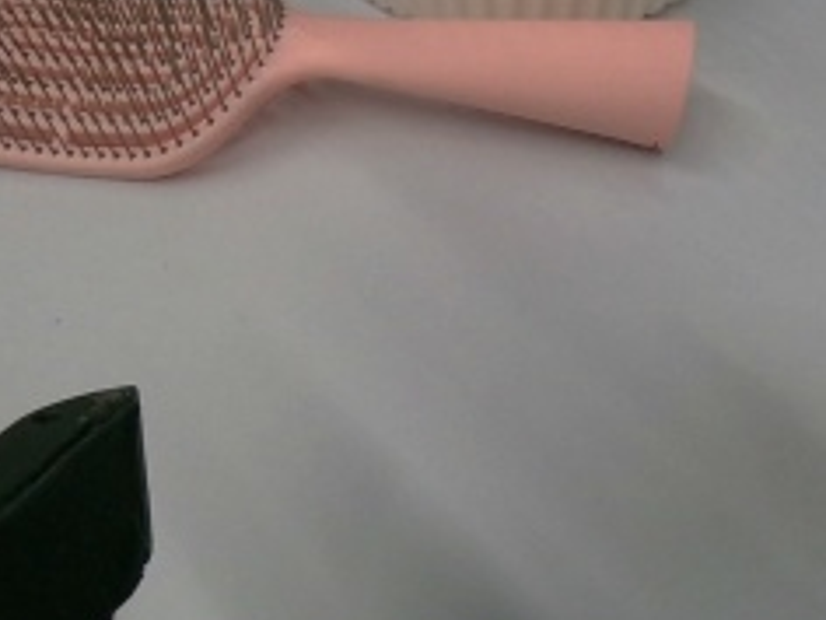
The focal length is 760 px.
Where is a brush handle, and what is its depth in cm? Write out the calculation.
Pixel: (579, 75)
Edges: (295, 78), (683, 86)
Size in pixels = √((683 - 295)² + (86 - 78)²) = 388 px
Physical size ≈ 9.8 cm
Distance = focal length · physical size / size in pixels = 760 · 9.8 / 388 = 19.2 cm
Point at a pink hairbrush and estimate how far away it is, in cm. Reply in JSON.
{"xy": [82, 57], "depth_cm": 21.7}
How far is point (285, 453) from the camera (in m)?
0.165
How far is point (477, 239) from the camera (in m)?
0.188
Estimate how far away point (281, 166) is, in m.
0.207
